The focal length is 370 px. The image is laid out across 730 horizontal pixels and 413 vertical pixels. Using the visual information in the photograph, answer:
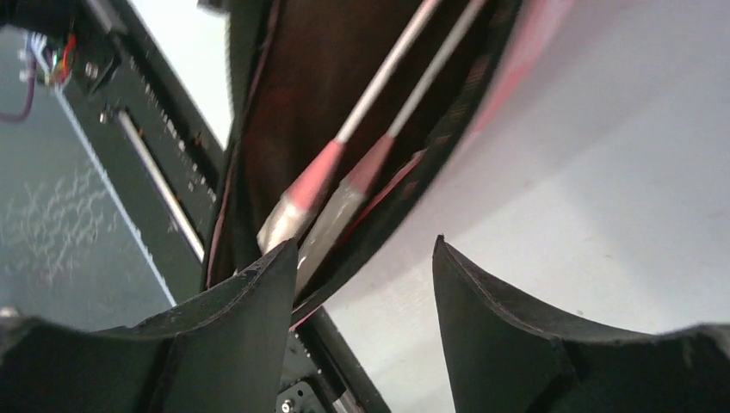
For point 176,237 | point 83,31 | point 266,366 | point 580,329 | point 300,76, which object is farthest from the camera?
point 83,31

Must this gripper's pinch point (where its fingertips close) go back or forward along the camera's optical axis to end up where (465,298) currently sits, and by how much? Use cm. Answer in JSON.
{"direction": "back", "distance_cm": 5.0}

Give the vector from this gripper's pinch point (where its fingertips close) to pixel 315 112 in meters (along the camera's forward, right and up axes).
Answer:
(0.067, -0.029, 0.072)

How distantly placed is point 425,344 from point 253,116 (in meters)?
0.232

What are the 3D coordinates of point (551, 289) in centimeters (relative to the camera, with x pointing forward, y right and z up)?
(27.7, 13.7, -6.2)

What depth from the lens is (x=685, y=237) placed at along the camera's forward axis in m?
0.244

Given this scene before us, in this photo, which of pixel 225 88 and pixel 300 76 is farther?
pixel 225 88

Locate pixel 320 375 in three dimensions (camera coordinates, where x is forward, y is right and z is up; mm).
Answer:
(355, -46, -162)

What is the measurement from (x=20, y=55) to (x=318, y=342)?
556mm

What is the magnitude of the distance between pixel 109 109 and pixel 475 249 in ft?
1.464

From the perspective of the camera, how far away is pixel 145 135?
425mm

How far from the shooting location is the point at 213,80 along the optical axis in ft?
1.263

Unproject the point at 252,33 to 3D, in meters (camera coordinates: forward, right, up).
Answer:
(0.176, -0.055, 0.082)

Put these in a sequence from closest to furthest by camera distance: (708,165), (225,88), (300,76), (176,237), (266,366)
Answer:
(266,366) < (300,76) < (708,165) < (225,88) < (176,237)

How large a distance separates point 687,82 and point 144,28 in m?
0.511

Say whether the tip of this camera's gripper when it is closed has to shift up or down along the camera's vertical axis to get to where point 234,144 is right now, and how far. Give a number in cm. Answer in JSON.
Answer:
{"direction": "up", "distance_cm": 5.1}

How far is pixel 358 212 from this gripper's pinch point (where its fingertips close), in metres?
0.119

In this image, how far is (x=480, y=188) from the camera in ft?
0.957

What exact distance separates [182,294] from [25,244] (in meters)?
0.305

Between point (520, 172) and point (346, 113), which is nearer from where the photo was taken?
point (346, 113)

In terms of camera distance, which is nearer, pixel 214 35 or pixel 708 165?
pixel 708 165

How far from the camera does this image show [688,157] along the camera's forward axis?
24.1 centimetres

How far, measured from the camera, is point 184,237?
407mm

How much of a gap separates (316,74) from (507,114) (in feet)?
0.506

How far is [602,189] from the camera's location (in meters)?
0.261

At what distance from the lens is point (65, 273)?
0.492 m

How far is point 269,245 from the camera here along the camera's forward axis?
0.766 feet
